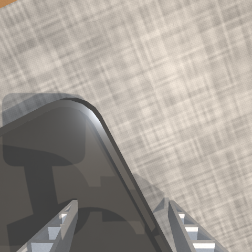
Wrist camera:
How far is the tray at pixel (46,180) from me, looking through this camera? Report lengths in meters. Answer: 0.176 m
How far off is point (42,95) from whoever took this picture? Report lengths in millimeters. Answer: 165 mm
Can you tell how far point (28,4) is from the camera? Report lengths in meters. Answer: 0.152 m
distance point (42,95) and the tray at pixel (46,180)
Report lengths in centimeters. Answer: 6.7 cm
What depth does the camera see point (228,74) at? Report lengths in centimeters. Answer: 16.7 cm
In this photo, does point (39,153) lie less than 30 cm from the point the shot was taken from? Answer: yes
